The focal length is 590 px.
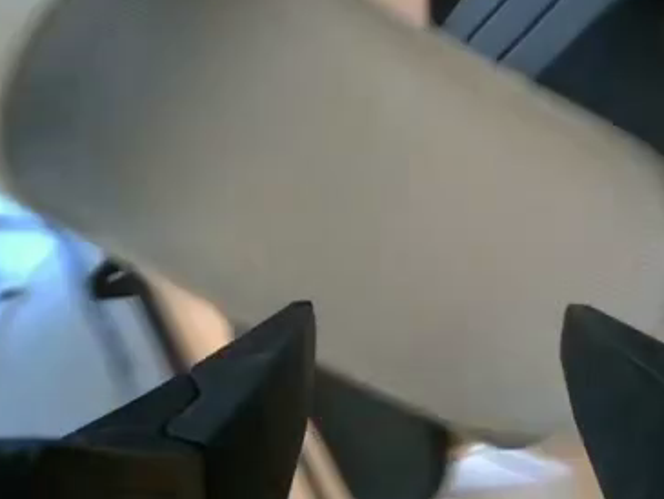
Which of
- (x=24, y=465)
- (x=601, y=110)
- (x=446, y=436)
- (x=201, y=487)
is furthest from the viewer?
(x=446, y=436)

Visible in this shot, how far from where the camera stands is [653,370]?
73 mm

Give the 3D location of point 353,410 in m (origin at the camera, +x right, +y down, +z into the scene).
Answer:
(0.013, 0.090, 0.335)

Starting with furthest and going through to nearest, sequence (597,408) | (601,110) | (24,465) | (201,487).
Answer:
(601,110), (597,408), (201,487), (24,465)

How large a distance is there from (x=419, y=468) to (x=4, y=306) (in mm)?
2862

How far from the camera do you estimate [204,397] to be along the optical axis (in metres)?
0.07

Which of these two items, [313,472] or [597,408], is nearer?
[597,408]

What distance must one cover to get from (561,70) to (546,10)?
0.03 metres

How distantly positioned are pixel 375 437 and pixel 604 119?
0.662 ft

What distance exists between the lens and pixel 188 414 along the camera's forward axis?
6.6 centimetres

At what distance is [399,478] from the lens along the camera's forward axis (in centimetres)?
31.5

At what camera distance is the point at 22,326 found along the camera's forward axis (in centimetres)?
266.3

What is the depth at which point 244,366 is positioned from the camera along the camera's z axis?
78mm

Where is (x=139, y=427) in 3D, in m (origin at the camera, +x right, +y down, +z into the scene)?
(-0.020, 0.018, 0.064)

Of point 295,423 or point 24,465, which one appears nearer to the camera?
point 24,465

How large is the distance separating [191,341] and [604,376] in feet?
2.08

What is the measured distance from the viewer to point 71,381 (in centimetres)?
243.3

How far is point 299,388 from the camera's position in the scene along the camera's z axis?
91 mm

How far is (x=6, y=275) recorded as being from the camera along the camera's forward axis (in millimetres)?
2748

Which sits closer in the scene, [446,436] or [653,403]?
[653,403]

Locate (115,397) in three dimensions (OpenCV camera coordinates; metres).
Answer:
(-0.790, 0.543, 2.262)

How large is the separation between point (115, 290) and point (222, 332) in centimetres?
18.9

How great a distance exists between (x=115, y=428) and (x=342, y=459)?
11.60 inches
